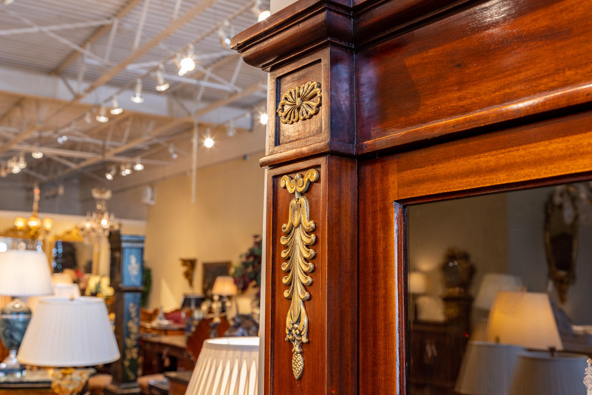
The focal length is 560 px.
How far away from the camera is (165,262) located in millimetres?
13242

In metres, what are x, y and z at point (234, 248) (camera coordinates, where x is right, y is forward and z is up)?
(-1.15, 10.60, -0.96)

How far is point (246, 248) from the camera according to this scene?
10195 mm

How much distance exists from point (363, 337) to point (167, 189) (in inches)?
509

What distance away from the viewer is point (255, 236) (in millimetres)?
9055

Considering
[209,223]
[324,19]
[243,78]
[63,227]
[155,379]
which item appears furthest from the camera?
[63,227]

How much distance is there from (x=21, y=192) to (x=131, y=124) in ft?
26.2

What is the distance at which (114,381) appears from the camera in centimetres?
615

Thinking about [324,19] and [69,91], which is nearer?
[324,19]

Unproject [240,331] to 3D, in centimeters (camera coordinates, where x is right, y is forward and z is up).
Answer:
(-38, 382, -91)

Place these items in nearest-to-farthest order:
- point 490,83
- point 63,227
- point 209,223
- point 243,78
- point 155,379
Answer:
point 490,83 → point 155,379 → point 243,78 → point 209,223 → point 63,227

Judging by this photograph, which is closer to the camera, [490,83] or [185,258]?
[490,83]

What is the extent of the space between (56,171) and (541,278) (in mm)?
17326

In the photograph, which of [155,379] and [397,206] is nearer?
[397,206]

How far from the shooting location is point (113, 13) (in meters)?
6.83

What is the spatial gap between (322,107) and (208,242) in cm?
1081

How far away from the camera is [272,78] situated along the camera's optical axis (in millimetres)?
1066

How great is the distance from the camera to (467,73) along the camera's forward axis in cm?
79

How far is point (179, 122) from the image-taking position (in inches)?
373

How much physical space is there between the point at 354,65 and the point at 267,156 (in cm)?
23

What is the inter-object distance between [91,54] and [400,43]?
6.66 meters

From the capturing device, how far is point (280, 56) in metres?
1.04

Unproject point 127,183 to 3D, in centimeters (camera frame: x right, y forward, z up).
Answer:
(-454, 1523, 37)
